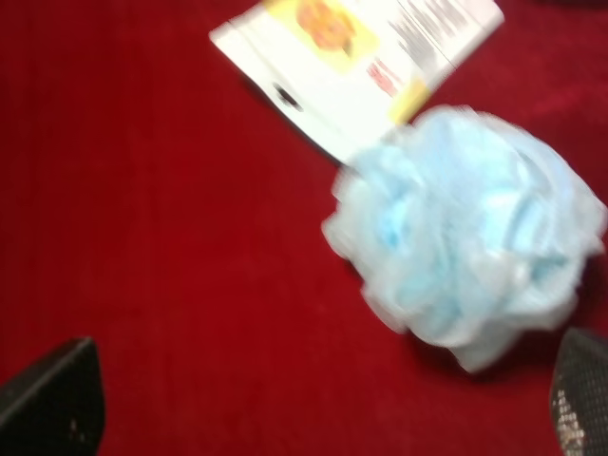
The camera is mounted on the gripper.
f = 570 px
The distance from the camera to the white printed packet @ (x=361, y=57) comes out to 428 mm.
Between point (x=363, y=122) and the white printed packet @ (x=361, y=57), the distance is 51 mm.
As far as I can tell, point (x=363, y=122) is 415 mm from the camera.
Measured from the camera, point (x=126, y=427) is 337 mm away.
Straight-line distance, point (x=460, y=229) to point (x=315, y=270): 126 mm.
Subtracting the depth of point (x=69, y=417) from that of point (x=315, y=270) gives 269 mm.
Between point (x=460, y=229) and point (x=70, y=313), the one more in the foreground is point (x=460, y=229).
